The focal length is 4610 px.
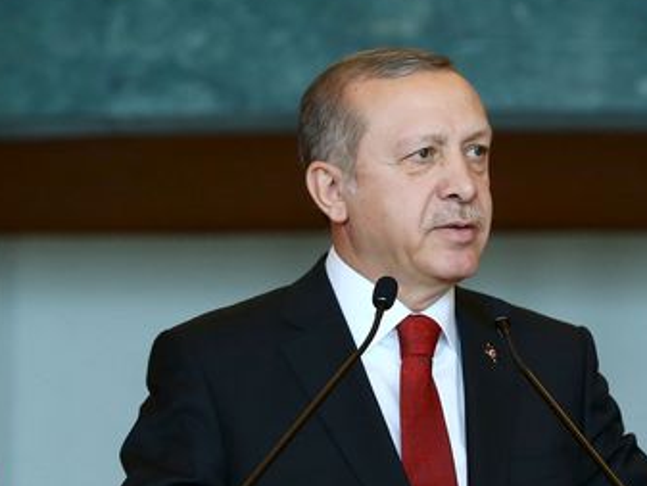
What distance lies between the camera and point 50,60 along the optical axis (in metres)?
10.4

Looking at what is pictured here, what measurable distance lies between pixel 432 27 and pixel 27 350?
2792mm

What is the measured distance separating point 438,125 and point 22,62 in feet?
16.3

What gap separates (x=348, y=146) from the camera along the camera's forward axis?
5.69m

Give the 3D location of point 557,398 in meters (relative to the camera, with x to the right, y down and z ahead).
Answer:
(0.29, 0.19, 5.71)

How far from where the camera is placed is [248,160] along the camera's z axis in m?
11.2

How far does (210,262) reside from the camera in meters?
12.7

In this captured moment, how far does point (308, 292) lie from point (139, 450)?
43 cm

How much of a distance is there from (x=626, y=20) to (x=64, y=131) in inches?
53.9

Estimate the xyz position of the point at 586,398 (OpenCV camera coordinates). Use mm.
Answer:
(332, 196, 5810)

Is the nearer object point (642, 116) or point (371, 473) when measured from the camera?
point (371, 473)

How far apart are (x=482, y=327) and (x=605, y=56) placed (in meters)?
4.49

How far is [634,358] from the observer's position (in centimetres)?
1250

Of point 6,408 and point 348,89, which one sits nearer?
point 348,89

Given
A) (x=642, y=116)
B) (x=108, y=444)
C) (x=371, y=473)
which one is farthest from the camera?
(x=108, y=444)

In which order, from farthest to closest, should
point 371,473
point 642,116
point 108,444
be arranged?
point 108,444 → point 642,116 → point 371,473

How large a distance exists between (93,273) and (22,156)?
1.68 m

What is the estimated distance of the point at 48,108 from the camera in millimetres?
10383

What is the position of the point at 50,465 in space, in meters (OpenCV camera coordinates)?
(-0.74, 0.61, 12.54)

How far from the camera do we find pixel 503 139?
422 inches

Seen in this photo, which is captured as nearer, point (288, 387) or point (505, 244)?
point (288, 387)

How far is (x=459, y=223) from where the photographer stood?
549 cm

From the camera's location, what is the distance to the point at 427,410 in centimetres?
546
